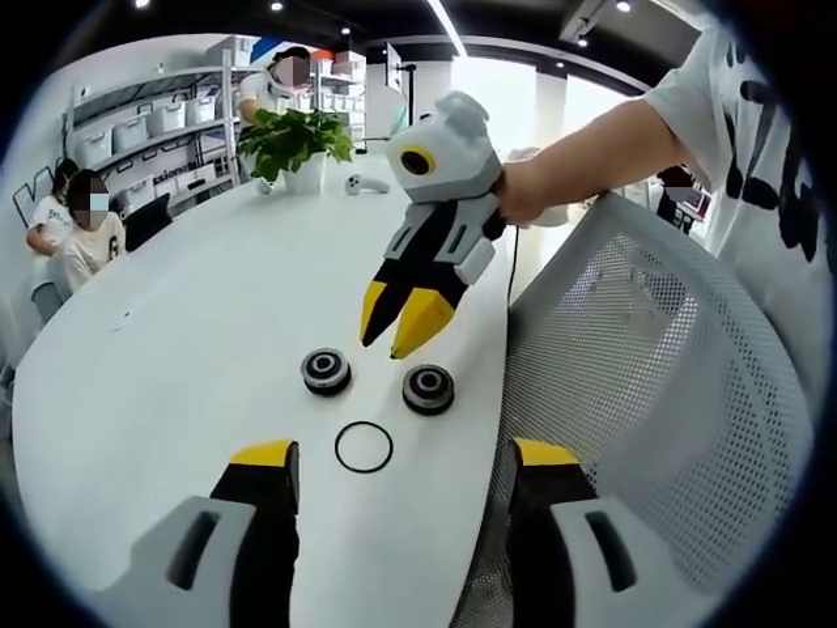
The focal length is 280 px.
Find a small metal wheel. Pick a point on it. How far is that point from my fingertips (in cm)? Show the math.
Where the fingertips would meet: pixel (422, 448), depth ≈ 11.6 cm
Small metal wheel: pixel (428, 385), depth ≈ 21.7 cm
Ahead = object depth − fingertip depth = 21.7 − 11.6 = 10.1 cm
Right of the fingertips ≈ 0.7 cm
Down from the fingertips ≈ -0.6 cm
Straight-line distance = √(ahead² + right² + down²) = √(10.1² + 0.7² + (-0.6)²) = 10.1 cm
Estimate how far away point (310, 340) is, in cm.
27.4
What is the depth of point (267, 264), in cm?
39.9
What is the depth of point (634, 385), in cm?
14.3
